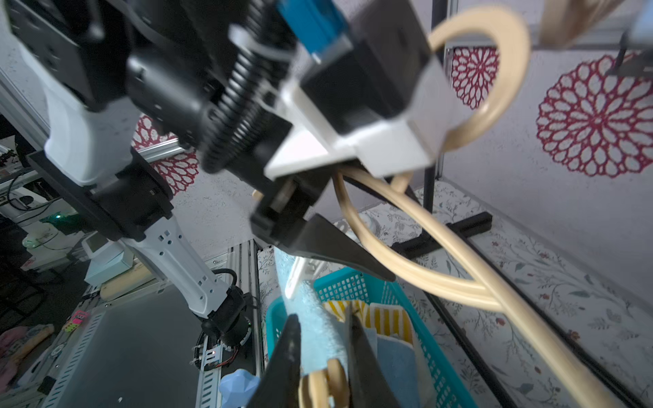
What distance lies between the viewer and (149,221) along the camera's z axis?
1.066ft

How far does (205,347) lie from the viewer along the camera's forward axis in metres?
0.535

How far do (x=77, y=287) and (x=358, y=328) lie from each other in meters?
1.236

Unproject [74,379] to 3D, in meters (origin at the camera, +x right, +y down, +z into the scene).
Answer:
(-0.606, 0.407, 0.554)

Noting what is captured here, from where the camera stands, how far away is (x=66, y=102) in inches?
5.99

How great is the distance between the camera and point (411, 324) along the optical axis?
386mm

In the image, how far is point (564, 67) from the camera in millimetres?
450

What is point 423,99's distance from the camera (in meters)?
0.066

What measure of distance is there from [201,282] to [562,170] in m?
0.784

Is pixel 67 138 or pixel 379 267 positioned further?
pixel 67 138

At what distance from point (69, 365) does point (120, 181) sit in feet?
2.105

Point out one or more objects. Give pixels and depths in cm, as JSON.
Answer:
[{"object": "beige clothespin", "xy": [320, 387], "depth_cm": 6.8}]

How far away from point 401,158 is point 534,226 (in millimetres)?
759

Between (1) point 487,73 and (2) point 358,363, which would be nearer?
(2) point 358,363

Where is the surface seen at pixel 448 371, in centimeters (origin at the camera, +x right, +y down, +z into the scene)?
(17.9, 22.9, 32.6)

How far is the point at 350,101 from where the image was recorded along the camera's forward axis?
6.9 centimetres

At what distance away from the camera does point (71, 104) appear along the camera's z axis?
0.154 metres

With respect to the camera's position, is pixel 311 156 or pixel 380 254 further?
pixel 380 254
